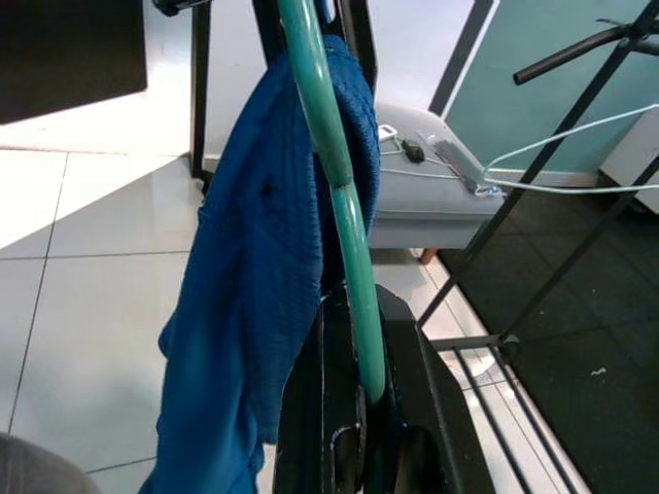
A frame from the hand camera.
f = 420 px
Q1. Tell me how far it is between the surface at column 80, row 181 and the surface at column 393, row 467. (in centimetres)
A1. roughly 116.1 centimetres

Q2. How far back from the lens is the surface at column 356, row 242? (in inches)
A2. About 2.8 inches.

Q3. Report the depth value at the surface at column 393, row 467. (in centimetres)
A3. 6.5 centimetres.

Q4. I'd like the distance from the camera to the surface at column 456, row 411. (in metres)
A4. About 0.067 metres from the camera.

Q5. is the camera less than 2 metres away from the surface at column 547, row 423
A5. Yes

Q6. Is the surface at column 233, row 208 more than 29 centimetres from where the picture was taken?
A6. No

